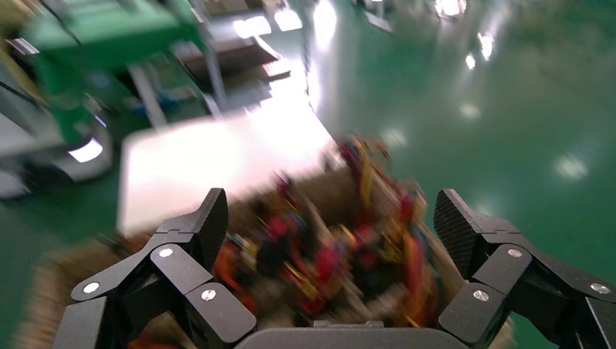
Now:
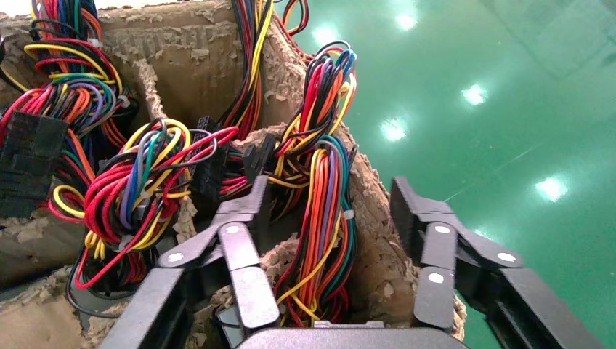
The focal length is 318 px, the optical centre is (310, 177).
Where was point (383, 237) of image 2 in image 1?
[454, 277]
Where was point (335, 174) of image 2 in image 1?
[420, 243]
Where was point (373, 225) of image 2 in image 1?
[447, 271]
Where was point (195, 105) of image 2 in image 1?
[332, 217]
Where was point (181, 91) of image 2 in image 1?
[325, 210]
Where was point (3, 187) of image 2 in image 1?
[270, 263]
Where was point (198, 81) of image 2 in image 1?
[333, 204]
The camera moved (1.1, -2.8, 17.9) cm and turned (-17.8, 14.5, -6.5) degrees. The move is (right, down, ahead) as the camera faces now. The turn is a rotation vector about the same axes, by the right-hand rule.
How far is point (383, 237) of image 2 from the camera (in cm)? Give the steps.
In image 1: (454, 277)
Lens distortion: small
Without the rotation = (454, 277) rotated by (17.8, -14.5, 6.5) degrees = (355, 181)
Parallax in y = 181 - 237 = -56 px
Pixels from centre = 181 - 177 = 4 px
Depth = (focal length × move down - pixels from centre × move ahead) / parallax = (318 × (-2.8) - 4 × 17.9) / (-56) = (-890.4 - 71.6) / (-56) = -962 / (-56) = 17.2 cm
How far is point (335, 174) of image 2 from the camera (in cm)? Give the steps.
In image 1: (420, 243)
Lens distortion: small
Without the rotation = (420, 243) rotated by (17.8, -14.5, 6.5) degrees = (332, 149)
Parallax in y = 149 - 174 = -25 px
Pixels from centre = 149 - 177 = -28 px
Depth = (focal length × move down - pixels from centre × move ahead) / parallax = (318 × (-2.8) - (-28) × 17.9) / (-25) = (-890.4 - (-501.2)) / (-25) = -389.2 / (-25) = 15.6 cm
